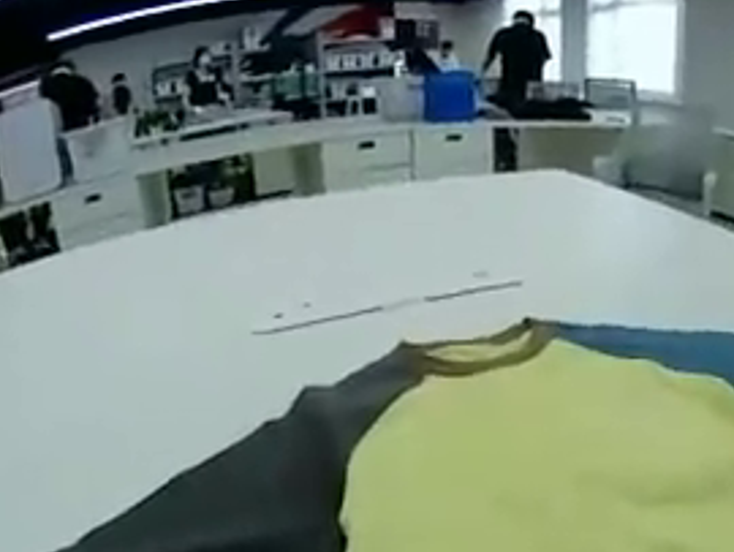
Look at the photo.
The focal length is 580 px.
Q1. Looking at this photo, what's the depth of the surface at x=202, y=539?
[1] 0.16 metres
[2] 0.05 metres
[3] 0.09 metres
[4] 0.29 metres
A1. 4

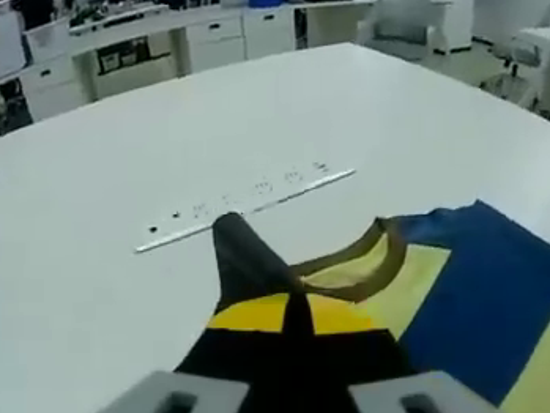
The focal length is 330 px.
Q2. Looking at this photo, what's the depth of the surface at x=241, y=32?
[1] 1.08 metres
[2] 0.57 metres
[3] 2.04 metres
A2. 3

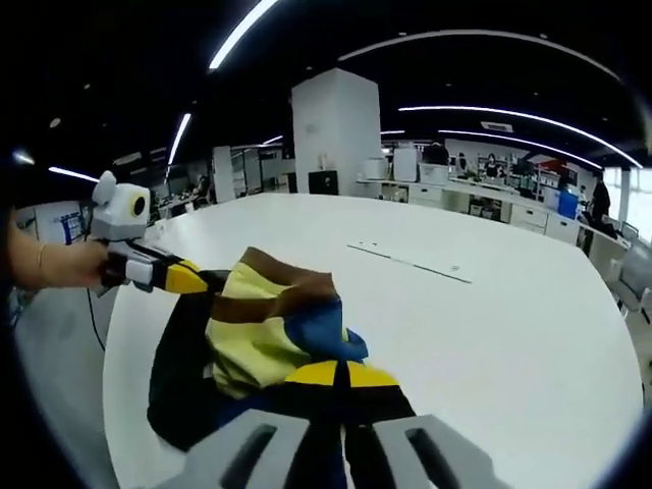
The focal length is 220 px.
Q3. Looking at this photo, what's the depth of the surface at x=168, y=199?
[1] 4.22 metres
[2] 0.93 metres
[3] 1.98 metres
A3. 1

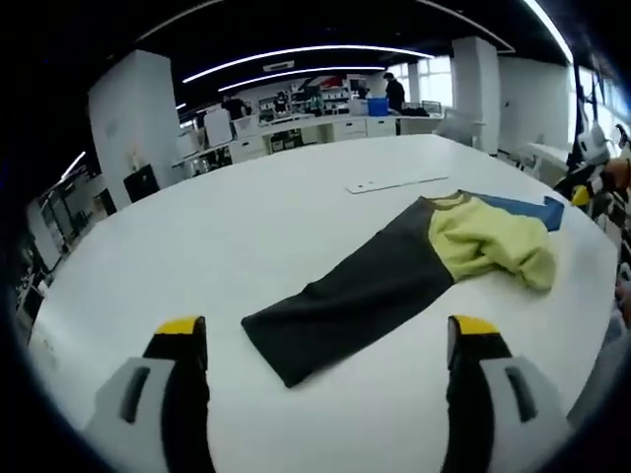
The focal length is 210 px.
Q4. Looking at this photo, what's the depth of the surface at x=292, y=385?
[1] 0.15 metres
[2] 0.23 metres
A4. 1

